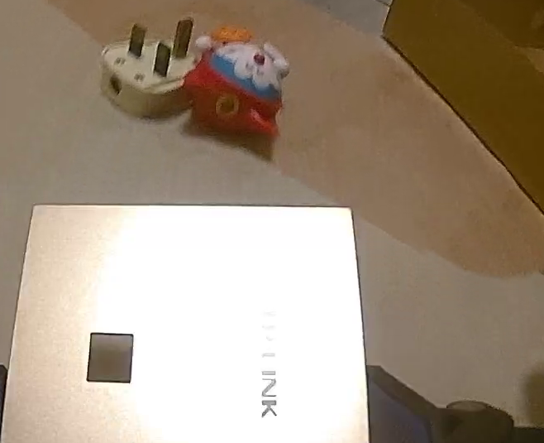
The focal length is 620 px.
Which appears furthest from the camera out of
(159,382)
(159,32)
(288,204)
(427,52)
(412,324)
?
(427,52)

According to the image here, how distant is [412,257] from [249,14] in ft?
0.758

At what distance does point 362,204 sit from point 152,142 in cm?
10.7

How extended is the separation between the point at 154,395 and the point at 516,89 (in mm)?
294

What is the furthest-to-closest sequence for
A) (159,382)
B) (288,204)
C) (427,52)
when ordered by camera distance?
(427,52)
(288,204)
(159,382)

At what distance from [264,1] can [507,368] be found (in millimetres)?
322

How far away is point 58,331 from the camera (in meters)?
0.137

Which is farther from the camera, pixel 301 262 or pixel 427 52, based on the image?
pixel 427 52

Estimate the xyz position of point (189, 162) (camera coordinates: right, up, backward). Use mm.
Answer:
(-39, 28, -291)

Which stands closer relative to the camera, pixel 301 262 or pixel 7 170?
pixel 301 262

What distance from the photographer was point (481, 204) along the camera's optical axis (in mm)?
327

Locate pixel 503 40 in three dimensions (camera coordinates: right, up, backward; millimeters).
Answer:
(141, 106, -341)

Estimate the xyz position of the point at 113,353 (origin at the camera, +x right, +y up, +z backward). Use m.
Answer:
(-0.036, -0.030, -0.136)

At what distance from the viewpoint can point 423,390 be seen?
0.230 m

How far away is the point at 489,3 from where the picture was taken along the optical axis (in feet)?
1.527

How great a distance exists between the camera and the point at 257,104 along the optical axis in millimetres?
294

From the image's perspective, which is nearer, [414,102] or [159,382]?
[159,382]

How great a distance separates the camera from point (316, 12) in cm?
45.5

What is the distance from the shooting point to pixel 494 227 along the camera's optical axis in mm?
316

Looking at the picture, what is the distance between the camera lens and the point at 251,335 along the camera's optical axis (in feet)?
0.463

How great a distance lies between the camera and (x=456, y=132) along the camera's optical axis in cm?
37.7

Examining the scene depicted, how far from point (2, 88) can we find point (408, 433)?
0.271 meters

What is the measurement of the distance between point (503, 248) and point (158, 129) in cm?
18.8
